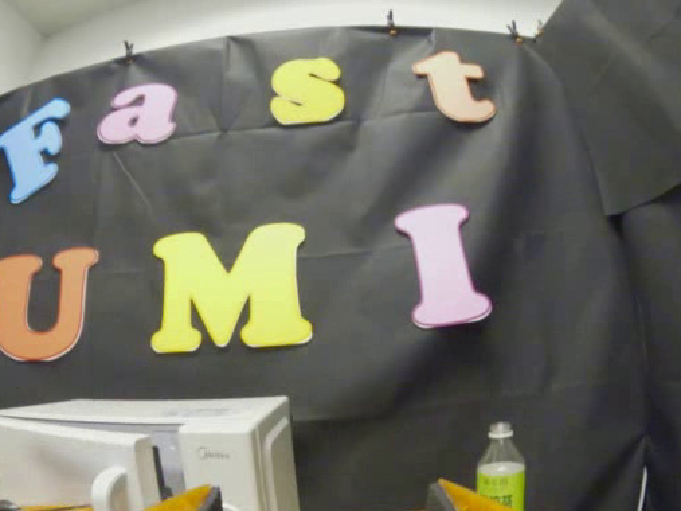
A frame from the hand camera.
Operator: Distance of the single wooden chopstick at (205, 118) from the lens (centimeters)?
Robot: I don't see a single wooden chopstick.
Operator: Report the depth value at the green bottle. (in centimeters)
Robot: about 41 cm
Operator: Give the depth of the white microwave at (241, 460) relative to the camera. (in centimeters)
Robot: about 37 cm
